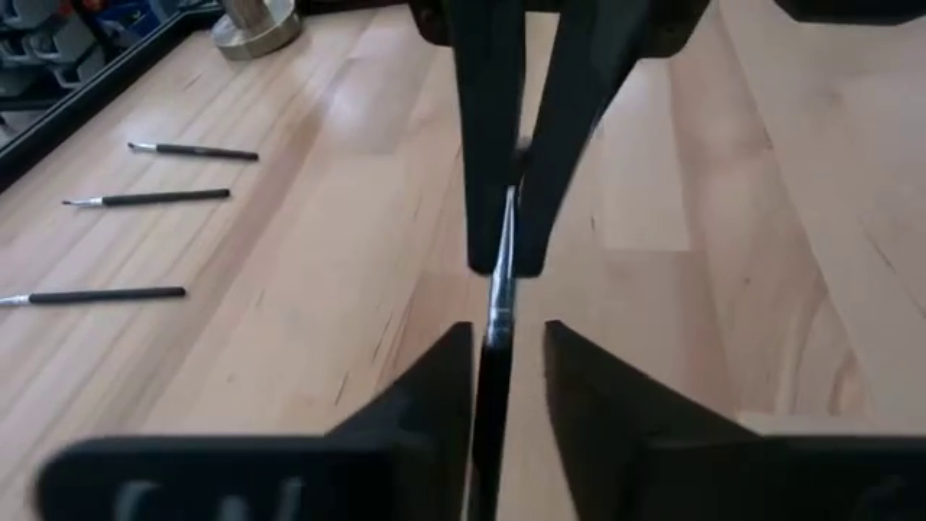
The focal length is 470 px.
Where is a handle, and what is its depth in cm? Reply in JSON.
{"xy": [75, 297], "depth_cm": 28.0}
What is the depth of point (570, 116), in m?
0.086
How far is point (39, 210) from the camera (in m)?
0.356
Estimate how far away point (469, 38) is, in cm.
8.8
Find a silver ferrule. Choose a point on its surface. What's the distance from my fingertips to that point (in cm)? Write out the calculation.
Where the fingertips would meet: pixel (510, 346), depth ≈ 11.0 cm
Silver ferrule: pixel (499, 330), depth ≈ 9.3 cm
Ahead = object depth - fingertip depth = 9.3 - 11.0 = -1.7 cm
Right of the fingertips ≈ -0.4 cm
Down from the fingertips ≈ -0.6 cm
Straight-line distance = √(ahead² + right² + down²) = √((-1.7)² + (-0.4)² + (-0.6)²) = 1.8 cm
